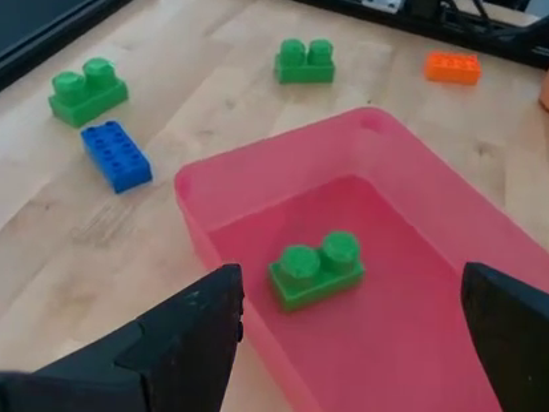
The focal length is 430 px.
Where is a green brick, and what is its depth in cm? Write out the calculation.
Pixel: (305, 65)
Edge pixels: (275, 61), (332, 61)
Size in the image = 332 - 275 = 57 px
True size: about 6.3 cm
Distance = focal length * true size / size in the image = 430 * 6.3 / 57 = 47.5 cm
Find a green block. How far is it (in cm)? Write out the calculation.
Pixel: (89, 92)
Edge pixels: (51, 110), (114, 75)
Size in the image = sqrt((114 - 51)^2 + (110 - 75)^2) = 72 px
True size: about 6.3 cm
Distance = focal length * true size / size in the image = 430 * 6.3 / 72 = 37.6 cm
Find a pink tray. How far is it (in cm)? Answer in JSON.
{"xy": [370, 360], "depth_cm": 28.2}
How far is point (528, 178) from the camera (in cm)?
42.8
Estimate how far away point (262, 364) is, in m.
0.27
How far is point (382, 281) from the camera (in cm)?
32.5
